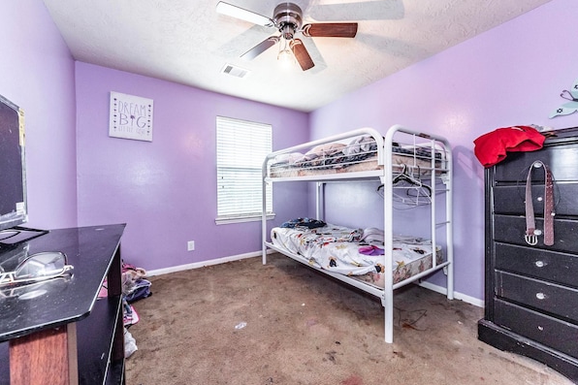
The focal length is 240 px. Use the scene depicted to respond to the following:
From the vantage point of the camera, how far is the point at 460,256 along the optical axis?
2151mm

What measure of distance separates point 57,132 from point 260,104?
7.54 feet

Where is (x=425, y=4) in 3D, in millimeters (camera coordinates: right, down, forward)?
(942, -1300, 1619)

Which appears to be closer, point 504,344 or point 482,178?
point 504,344

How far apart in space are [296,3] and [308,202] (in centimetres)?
280

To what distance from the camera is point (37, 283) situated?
55 cm

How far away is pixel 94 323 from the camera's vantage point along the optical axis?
980mm

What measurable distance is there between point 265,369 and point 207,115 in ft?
9.23

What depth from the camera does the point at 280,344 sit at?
62.7 inches

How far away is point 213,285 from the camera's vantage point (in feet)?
8.28

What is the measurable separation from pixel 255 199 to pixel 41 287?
3020 millimetres

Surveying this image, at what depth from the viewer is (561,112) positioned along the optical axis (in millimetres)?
1585

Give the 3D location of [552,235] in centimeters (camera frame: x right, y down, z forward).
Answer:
(144, 23, 128)

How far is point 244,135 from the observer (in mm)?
3437

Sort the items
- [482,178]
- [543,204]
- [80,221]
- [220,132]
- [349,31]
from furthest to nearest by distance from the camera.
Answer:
[220,132], [80,221], [482,178], [349,31], [543,204]

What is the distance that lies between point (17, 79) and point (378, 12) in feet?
7.40

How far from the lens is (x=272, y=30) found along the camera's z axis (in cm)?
197

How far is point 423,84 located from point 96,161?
11.3ft

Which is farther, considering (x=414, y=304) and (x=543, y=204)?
(x=414, y=304)

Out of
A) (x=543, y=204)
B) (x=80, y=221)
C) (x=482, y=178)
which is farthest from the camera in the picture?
(x=80, y=221)

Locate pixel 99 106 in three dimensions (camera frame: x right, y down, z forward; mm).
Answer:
(-1971, -901, 2509)

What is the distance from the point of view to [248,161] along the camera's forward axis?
3476mm
